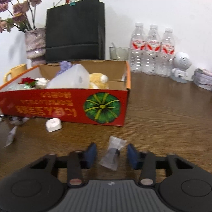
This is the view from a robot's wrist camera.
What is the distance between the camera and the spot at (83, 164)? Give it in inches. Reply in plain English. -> The depth of the spot at (83, 164) is 3.3in.
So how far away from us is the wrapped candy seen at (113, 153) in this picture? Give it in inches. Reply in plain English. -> The depth of the wrapped candy seen at (113, 153) is 5.6in.
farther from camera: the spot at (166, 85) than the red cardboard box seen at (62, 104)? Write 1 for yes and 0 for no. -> 1
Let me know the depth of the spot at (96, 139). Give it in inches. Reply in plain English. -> The spot at (96, 139) is at a depth of 7.3in.
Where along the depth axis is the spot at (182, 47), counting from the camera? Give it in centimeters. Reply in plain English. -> The depth of the spot at (182, 47) is 43.4cm.
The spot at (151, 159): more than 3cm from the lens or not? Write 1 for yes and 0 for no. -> 1
